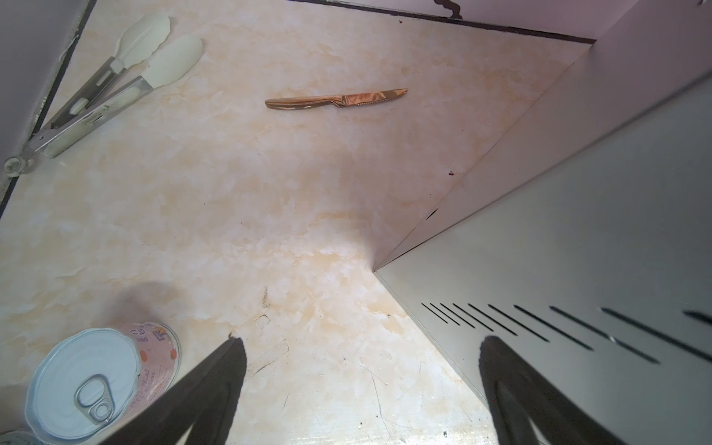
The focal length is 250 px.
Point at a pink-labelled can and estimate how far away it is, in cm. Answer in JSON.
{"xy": [104, 381], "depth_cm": 19.5}
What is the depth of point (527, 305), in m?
0.108
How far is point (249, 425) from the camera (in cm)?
24.6
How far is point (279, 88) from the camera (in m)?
0.367
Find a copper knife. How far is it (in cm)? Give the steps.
Position in the image: (335, 101)
Endpoints: (266, 106), (404, 95)
Size in pixels = sqrt((404 - 266)**2 + (106 - 95)**2) = 138 px
Actual size ~ 20.8 cm
Depth = focal length * actual size / size in pixels = 250 * 20.8 / 138 = 37.7 cm
